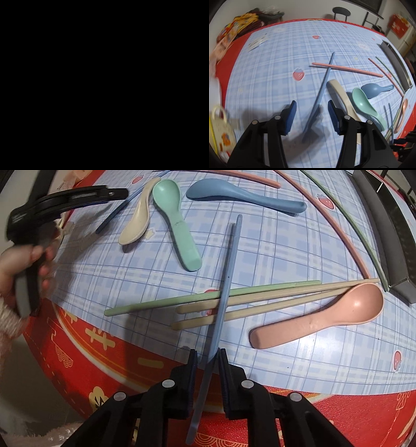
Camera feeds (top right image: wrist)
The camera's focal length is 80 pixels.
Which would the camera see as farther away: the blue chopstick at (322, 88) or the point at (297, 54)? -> the point at (297, 54)
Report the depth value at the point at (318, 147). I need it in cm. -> 10.8 centimeters
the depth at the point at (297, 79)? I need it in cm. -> 16.5 centimeters
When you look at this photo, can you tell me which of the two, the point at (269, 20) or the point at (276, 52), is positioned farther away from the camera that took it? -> the point at (269, 20)
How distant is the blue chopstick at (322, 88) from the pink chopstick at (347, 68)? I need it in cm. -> 8.2 centimeters
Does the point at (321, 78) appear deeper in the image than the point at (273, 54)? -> nope
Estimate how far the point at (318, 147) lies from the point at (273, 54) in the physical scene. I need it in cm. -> 24.6 centimeters
